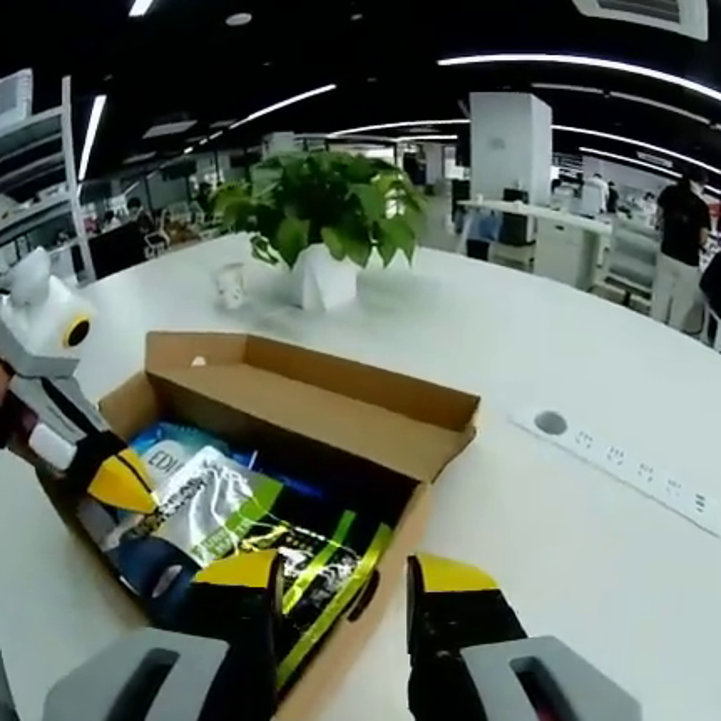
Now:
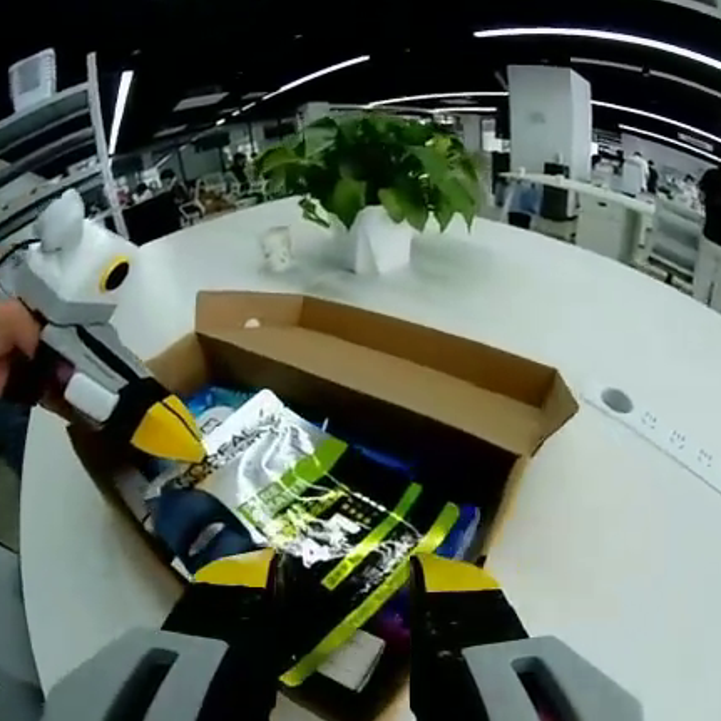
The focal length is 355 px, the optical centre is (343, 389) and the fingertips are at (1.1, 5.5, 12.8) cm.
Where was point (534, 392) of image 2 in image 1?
[459, 419]
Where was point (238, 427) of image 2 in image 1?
[184, 478]
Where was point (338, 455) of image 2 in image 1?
[276, 495]
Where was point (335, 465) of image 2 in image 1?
[274, 505]
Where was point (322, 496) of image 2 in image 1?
[266, 534]
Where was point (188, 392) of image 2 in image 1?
[139, 427]
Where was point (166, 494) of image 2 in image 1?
[124, 544]
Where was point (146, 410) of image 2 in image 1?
[101, 462]
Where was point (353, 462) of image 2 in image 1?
[291, 499]
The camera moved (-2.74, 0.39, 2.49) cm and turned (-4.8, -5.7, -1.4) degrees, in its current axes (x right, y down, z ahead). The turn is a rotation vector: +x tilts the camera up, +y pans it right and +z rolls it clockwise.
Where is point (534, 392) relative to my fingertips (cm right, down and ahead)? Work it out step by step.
Same point in image 1: (459, 419)
Lens distortion: too large to triangulate
Estimated depth ≈ 29.1 cm
Right of the camera ≈ 17.4 cm
Down from the camera ≈ 0.3 cm
From the fingertips = (right, down, depth) - fingertips = (17.4, 0.3, 29.1) - (1.1, 5.5, 12.8) = (16.3, -5.2, 16.3) cm
Is that point where the fingertips would close? no
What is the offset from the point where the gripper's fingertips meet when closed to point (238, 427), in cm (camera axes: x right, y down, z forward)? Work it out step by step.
Same point in image 1: (184, 478)
Lens distortion: too large to triangulate
Estimated depth ≈ 22.7 cm
Right of the camera ≈ -7.0 cm
Down from the camera ≈ 2.5 cm
From the fingertips = (right, down, depth) - fingertips = (-7.0, 2.5, 22.7) - (1.1, 5.5, 12.8) = (-8.1, -3.0, 9.9) cm
Is that point where the fingertips would close? no
